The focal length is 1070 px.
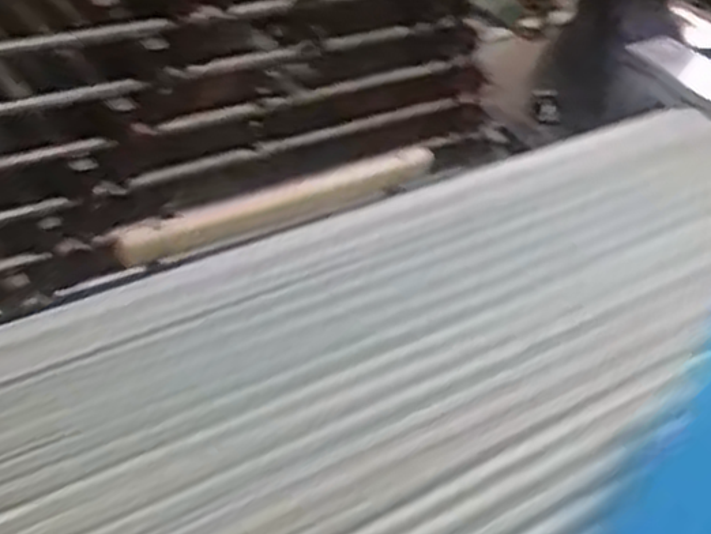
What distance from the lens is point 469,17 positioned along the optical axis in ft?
3.37

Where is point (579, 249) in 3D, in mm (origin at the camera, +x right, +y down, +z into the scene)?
(165, -13, 786)

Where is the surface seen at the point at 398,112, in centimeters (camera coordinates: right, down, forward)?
(4.3, -15.7, 107.0)

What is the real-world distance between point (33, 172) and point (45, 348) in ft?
0.78

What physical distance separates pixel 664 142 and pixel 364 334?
38.1 centimetres

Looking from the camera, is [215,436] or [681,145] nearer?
[215,436]

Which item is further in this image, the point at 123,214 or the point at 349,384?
the point at 123,214

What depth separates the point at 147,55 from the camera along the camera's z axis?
0.83 metres

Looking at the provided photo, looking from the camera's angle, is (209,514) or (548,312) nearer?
(209,514)

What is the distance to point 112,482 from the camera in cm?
57.8

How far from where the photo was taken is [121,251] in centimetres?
90.4

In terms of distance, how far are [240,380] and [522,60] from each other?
1228 millimetres

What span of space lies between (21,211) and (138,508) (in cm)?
37.0

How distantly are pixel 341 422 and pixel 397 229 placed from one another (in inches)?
8.28

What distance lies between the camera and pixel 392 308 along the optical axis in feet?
2.33

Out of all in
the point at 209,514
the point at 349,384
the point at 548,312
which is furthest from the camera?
the point at 548,312

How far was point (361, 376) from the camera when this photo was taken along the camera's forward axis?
66.0cm

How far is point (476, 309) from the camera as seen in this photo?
72.2 centimetres

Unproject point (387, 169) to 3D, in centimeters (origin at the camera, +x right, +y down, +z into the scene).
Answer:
(2.9, -9.0, 97.7)

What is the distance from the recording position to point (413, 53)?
101.4 centimetres

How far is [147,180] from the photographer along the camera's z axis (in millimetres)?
914

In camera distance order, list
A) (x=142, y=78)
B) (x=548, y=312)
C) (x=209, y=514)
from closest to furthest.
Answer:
(x=209, y=514)
(x=548, y=312)
(x=142, y=78)

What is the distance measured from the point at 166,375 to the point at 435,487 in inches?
6.68
